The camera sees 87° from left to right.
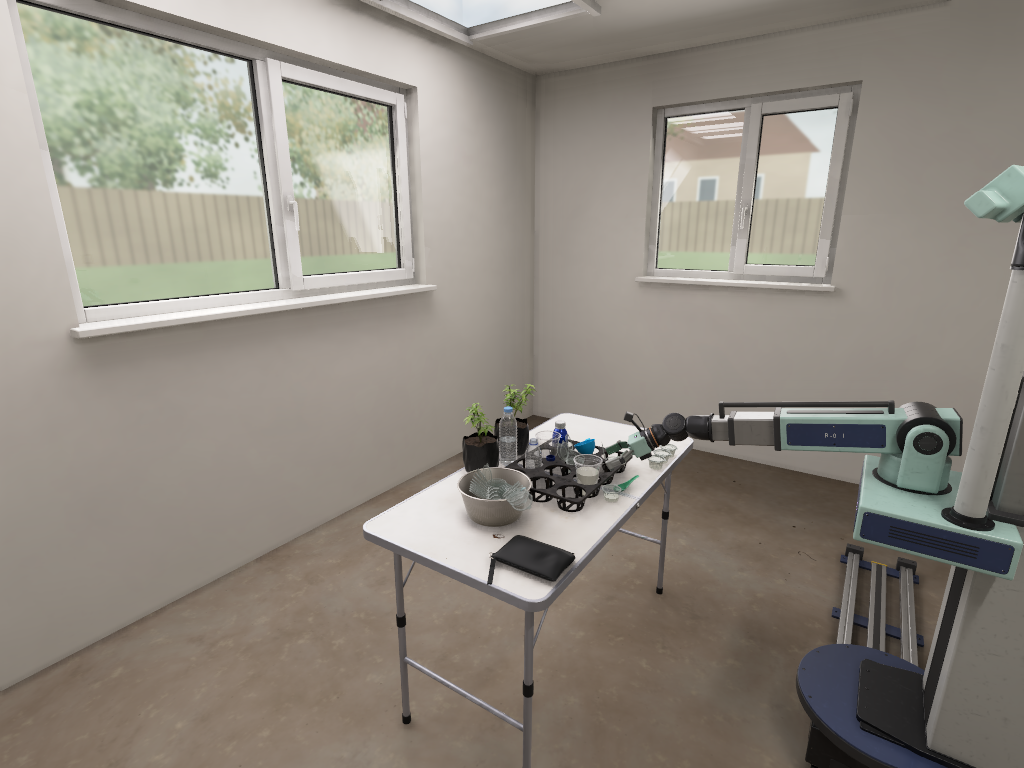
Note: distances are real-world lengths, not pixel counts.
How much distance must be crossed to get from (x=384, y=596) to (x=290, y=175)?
76.03 inches

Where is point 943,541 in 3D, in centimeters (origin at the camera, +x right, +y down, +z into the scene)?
(91.7, 33.5, 115.2)

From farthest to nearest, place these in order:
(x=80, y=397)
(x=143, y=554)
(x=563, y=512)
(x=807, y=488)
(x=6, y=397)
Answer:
(x=807, y=488) > (x=143, y=554) > (x=80, y=397) > (x=6, y=397) > (x=563, y=512)

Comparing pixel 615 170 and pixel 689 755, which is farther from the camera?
pixel 615 170

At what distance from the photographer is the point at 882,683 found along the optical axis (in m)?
1.540

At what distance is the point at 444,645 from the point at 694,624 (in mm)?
979

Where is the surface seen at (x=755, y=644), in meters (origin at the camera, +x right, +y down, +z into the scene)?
(0.913, 0.977, 2.032)

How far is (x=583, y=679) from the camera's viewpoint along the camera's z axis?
6.158ft

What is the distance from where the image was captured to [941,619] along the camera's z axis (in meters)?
1.451

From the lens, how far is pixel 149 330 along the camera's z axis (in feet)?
6.714

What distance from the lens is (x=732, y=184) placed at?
192.83 inches

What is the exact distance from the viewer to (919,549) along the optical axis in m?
1.180

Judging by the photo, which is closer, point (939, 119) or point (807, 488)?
point (939, 119)

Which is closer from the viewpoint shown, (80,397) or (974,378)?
(80,397)

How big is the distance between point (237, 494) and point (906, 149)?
146.81 inches

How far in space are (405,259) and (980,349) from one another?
10.299 ft

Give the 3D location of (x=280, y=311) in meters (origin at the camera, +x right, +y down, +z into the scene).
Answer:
(-1.061, -0.332, 2.484)

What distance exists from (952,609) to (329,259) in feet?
15.156

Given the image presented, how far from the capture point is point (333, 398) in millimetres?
2808

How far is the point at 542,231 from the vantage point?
4.111 metres

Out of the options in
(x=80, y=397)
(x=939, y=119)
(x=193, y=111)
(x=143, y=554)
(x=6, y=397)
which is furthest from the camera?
(x=193, y=111)

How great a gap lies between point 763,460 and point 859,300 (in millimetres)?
1146

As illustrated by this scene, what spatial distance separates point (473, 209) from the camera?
3.510 meters
